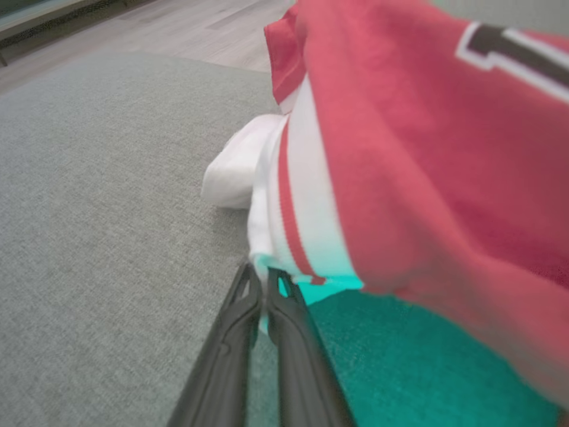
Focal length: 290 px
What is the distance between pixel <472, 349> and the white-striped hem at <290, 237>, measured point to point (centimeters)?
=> 7.1
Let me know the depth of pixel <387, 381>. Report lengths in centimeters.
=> 8.9
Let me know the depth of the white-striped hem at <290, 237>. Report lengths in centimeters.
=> 8.0
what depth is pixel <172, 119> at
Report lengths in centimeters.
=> 21.0
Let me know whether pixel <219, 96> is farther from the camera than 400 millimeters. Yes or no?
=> no
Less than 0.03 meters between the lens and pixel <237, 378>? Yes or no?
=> no
